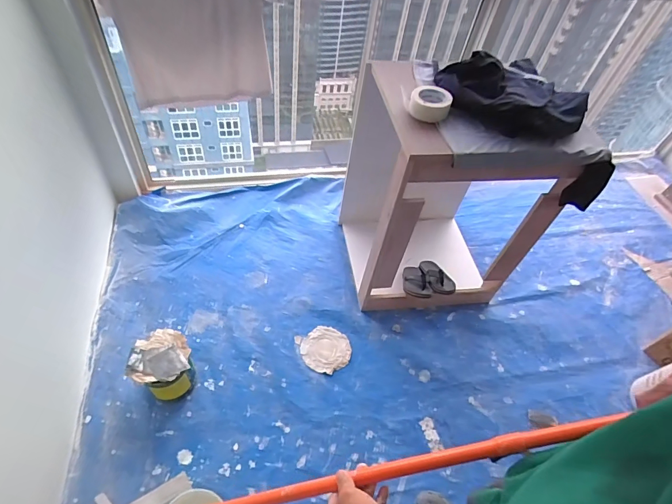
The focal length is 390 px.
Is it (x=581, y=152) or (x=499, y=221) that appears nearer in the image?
(x=581, y=152)

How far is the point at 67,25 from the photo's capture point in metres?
1.211

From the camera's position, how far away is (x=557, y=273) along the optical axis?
1841 millimetres

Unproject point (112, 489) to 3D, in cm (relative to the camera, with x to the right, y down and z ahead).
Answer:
(-65.5, 69.4, 110.6)

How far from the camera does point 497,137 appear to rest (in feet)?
3.528

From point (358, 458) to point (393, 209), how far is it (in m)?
0.787

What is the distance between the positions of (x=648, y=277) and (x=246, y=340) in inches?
73.24

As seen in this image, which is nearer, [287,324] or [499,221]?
[287,324]

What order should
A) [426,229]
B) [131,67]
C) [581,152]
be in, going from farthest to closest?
[426,229] > [131,67] > [581,152]

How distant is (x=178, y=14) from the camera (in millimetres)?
1298

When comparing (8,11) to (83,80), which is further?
(83,80)

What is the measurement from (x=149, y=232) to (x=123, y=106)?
524 mm

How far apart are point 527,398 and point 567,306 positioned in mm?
508

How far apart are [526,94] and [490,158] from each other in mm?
211

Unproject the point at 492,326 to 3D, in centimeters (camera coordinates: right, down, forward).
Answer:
(63.2, 30.4, 161.4)

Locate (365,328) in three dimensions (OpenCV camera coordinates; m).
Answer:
(0.114, 0.298, 1.531)

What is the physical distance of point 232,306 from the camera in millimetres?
1545

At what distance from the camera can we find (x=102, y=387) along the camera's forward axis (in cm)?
128.2

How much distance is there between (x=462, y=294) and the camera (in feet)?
5.314

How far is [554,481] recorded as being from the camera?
38.4 cm

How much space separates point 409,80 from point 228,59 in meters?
0.692

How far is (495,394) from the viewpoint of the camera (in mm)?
1436

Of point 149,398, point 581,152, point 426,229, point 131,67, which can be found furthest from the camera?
point 426,229
